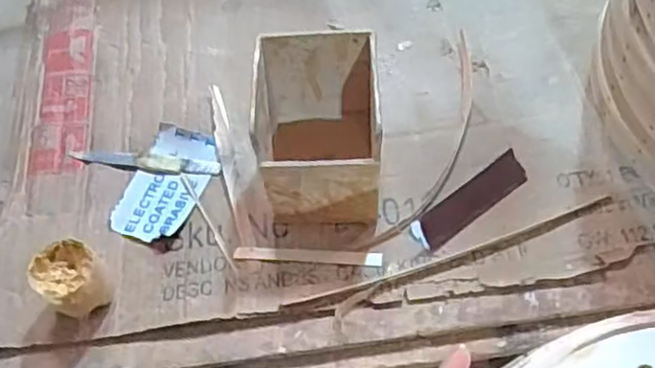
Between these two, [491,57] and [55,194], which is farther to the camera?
[491,57]

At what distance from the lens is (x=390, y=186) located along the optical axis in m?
0.665

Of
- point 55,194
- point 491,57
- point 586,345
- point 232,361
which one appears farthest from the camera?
point 491,57

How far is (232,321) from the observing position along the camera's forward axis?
1.962ft

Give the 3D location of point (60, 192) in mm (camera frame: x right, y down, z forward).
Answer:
(-274, 8, 673)

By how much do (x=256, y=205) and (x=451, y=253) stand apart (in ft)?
0.648

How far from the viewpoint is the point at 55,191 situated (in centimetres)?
67.3

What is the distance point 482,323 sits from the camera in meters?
0.598

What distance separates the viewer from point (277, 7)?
2.609 feet

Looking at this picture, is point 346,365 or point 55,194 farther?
point 55,194

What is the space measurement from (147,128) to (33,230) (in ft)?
0.511

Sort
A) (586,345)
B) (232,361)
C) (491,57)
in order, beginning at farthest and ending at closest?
1. (491,57)
2. (232,361)
3. (586,345)

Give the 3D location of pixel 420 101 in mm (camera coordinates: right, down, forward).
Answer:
(103, -91, 721)

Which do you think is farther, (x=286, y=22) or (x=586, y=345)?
(x=286, y=22)

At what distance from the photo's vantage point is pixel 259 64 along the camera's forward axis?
22.45 inches

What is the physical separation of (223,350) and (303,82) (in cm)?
26.0

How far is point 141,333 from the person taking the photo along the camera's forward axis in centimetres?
59.8

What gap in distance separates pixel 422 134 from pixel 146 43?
341 mm

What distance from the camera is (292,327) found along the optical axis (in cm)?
59.6

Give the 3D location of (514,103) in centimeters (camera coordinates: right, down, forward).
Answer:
(20.3, -8.8, 70.9)

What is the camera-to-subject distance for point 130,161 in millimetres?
689

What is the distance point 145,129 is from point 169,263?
0.163 m

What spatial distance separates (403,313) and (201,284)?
19.0cm
